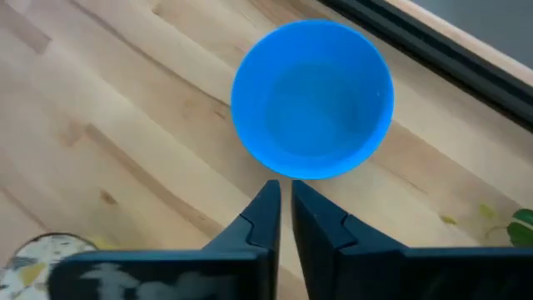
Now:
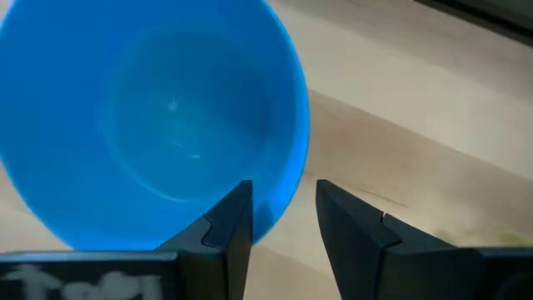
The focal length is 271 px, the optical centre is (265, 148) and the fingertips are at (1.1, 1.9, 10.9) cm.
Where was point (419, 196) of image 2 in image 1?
[435, 188]
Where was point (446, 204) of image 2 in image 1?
[450, 197]
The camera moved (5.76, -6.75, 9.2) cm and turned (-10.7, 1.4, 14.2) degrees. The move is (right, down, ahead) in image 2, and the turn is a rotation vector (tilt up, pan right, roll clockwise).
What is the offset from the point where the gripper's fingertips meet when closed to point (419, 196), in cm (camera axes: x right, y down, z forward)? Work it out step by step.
Same point in image 1: (435, 188)
Lens distortion: small
With the camera's turn undone = (435, 188) rotated by (10.7, -1.4, -14.2) degrees = (425, 96)
Parallax in y = 96 - 196 = -100 px
Pixels from centre = 96 - 148 = -52 px
Depth = (focal length × move down - pixels from centre × move ahead) / parallax = (271 × (-6.75) - (-52) × 9.2) / (-100) = (-1829.25 - (-478.4)) / (-100) = -1350.85 / (-100) = 13.5 cm
Right of the camera = (x - centre x) × depth / focal length = (419 - 265) × 13.5 / 271 = 7.7 cm
Down from the camera = (y - centre y) × depth / focal length = (196 - 148) × 13.5 / 271 = 2.4 cm
Offset = (right, down, depth) - fingertips = (7.7, 2.4, 13.5) - (1.1, 1.9, 10.9) = (6.6, 0.5, 2.6) cm
Between the fingers? no
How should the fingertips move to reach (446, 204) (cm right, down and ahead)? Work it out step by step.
Same point in image 1: (450, 197)
Lens distortion: small
With the camera's turn undone = (450, 197) rotated by (10.7, -1.4, -14.2) degrees = (440, 101)
Parallax in y = 101 - 204 = -103 px
Pixels from centre = 101 - 148 = -47 px
Depth = (focal length × move down - pixels from centre × move ahead) / parallax = (271 × (-6.75) - (-47) × 9.2) / (-103) = (-1829.25 - (-432.4)) / (-103) = -1396.85 / (-103) = 13.6 cm
Right of the camera = (x - centre x) × depth / focal length = (446 - 265) × 13.6 / 271 = 9.1 cm
Down from the camera = (y - centre y) × depth / focal length = (204 - 148) × 13.6 / 271 = 2.8 cm
Offset = (right, down, depth) - fingertips = (9.1, 2.8, 13.6) - (1.1, 1.9, 10.9) = (8.0, 0.9, 2.7) cm
Between the fingers? no
